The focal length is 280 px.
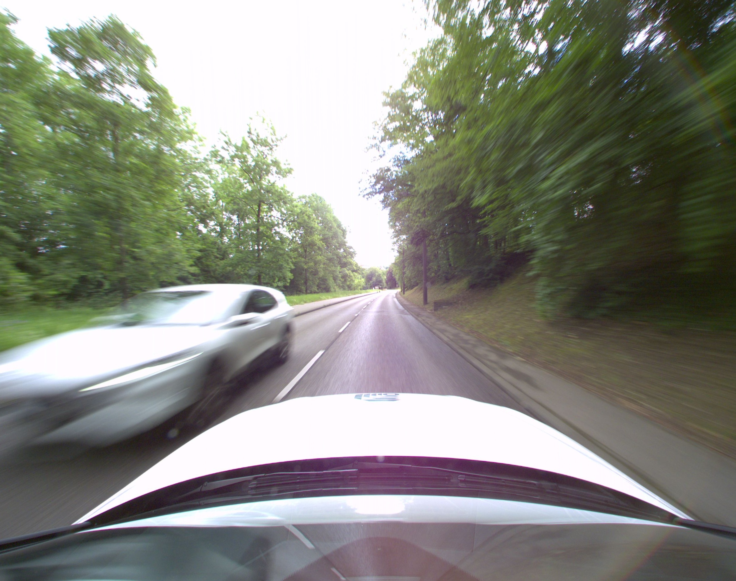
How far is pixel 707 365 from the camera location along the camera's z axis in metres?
3.42

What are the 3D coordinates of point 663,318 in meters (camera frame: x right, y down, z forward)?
(4.85, 0.49, 4.60)

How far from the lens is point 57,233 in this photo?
15.2 m

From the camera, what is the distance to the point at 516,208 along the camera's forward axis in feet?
15.6

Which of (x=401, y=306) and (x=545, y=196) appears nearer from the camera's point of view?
(x=545, y=196)

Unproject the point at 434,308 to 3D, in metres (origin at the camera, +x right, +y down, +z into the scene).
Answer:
(3.56, 1.13, 16.04)

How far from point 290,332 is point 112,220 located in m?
10.3

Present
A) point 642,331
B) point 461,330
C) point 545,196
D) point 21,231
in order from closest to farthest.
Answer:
1. point 545,196
2. point 642,331
3. point 461,330
4. point 21,231

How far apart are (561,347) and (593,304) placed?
5.48 ft

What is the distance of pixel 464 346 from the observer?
6820 millimetres

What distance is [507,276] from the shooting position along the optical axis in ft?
44.4

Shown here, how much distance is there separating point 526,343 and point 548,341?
0.44m

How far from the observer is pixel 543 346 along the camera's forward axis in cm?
568

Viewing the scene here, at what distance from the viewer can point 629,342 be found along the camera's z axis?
4586 millimetres

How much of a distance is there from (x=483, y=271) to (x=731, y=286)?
909cm

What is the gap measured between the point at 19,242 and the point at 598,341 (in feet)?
82.8

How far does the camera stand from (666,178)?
3.51 m

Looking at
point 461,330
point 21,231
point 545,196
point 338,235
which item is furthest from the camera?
point 338,235

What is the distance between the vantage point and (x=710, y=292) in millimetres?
4394

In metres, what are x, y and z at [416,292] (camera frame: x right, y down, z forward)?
(6.09, 0.52, 38.99)

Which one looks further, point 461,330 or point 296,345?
point 461,330

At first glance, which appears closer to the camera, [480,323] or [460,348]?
[460,348]

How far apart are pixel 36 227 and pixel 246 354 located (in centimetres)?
2226
